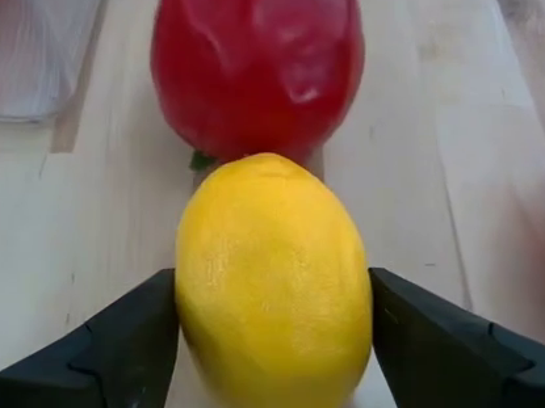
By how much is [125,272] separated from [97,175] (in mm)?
40

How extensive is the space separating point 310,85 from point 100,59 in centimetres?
10.6

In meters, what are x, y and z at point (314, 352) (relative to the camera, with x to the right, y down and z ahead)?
(0.008, 0.029, 0.083)

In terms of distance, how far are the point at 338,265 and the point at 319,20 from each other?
7.0 cm

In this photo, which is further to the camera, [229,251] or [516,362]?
[229,251]

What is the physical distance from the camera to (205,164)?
0.157 m

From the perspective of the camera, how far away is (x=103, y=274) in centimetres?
13.5

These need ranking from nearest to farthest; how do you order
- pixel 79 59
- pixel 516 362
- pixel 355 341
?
pixel 516 362 < pixel 355 341 < pixel 79 59

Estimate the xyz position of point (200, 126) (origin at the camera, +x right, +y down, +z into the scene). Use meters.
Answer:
(-0.022, -0.023, 0.127)

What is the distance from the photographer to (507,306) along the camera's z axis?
0.471ft

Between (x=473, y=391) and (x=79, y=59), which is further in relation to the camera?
(x=79, y=59)

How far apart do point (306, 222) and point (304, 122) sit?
43mm

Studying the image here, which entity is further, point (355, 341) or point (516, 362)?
point (355, 341)

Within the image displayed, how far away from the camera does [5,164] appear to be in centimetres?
15.0

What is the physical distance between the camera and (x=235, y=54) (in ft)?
0.381

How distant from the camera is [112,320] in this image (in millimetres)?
73

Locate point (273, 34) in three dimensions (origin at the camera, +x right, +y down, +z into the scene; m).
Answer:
(0.000, -0.045, 0.115)

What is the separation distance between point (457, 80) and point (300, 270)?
14.1 cm

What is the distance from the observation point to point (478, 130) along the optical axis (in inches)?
6.97

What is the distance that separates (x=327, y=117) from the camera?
0.130 meters

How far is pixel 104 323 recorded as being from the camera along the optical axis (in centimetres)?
7.2

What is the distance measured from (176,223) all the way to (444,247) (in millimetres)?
93

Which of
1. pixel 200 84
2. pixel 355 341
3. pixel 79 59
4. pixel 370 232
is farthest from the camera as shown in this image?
pixel 79 59
